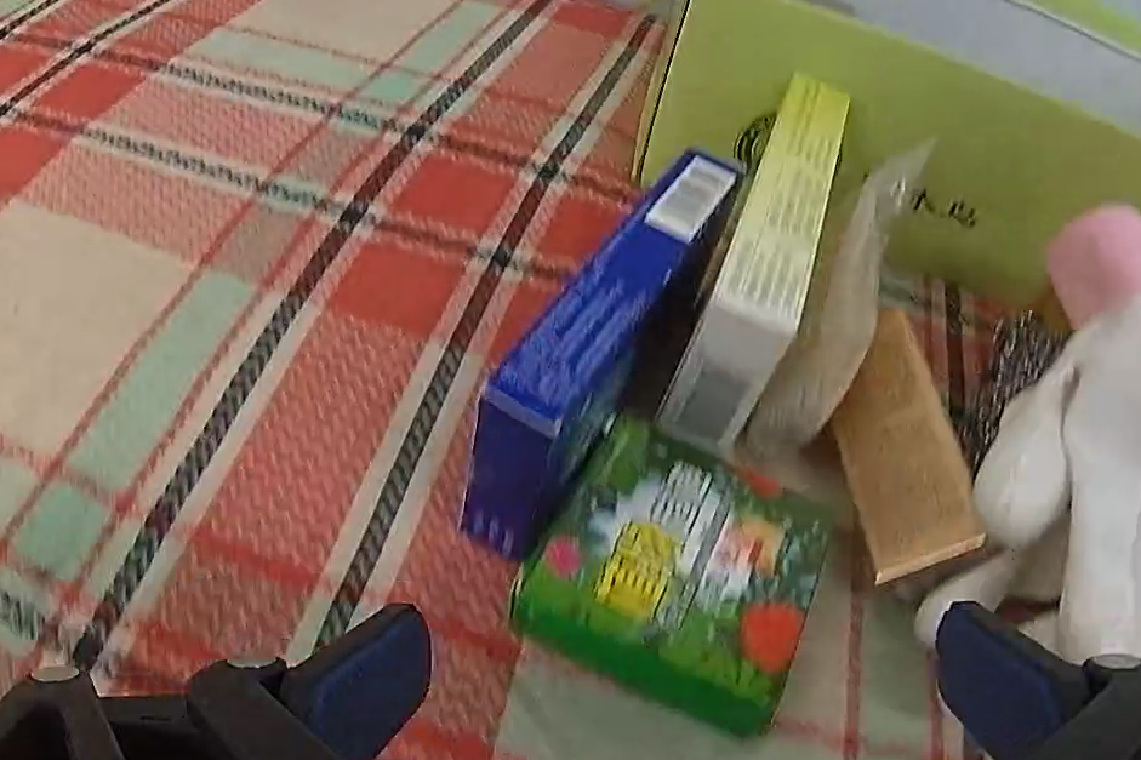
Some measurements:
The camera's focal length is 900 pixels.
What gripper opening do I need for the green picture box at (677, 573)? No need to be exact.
62 mm.

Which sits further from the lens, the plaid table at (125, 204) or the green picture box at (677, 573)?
The plaid table.

